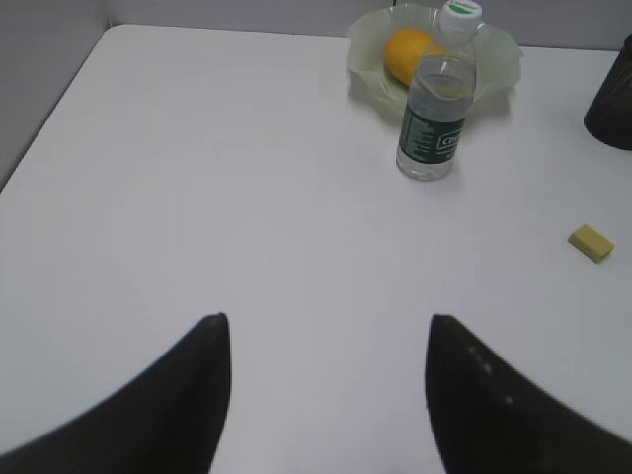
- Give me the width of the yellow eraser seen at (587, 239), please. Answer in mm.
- Approx. 22 mm
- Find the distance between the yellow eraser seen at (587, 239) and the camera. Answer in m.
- Approx. 0.446 m
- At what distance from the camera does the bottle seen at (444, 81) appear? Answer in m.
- Approx. 0.429 m
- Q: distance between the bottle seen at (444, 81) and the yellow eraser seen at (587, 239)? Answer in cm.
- Approx. 19.4 cm
